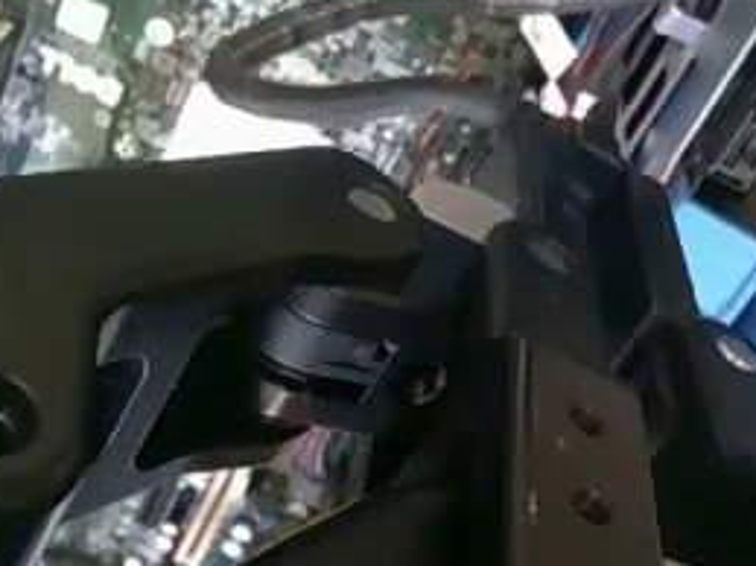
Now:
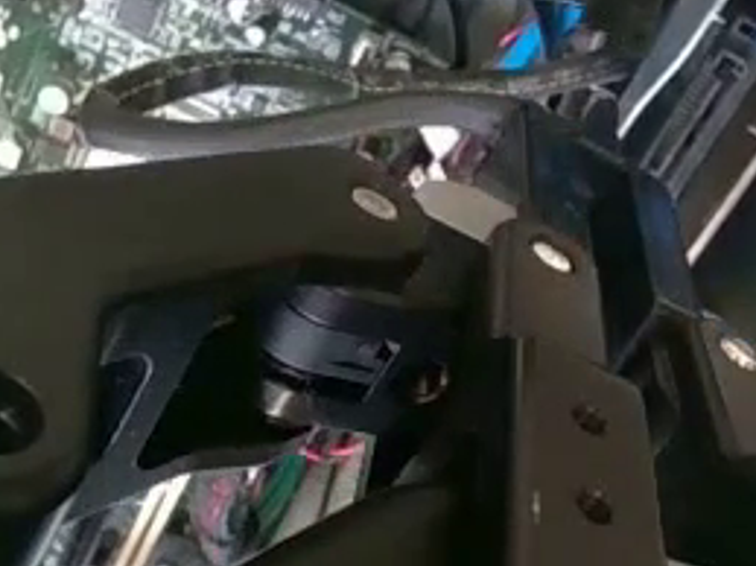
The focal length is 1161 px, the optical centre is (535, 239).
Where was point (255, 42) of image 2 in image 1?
out of view
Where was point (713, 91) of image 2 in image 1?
out of view
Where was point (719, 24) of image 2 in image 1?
out of view
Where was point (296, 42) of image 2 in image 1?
out of view
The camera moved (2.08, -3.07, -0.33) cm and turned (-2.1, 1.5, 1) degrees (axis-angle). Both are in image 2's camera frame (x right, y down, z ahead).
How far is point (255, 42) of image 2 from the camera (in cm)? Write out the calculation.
In image 1: out of view, so can't triangulate
Depth by eye ≈ 33.0 cm
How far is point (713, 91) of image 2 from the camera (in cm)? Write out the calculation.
In image 1: out of view, so can't triangulate
Depth by eye ≈ 19.4 cm
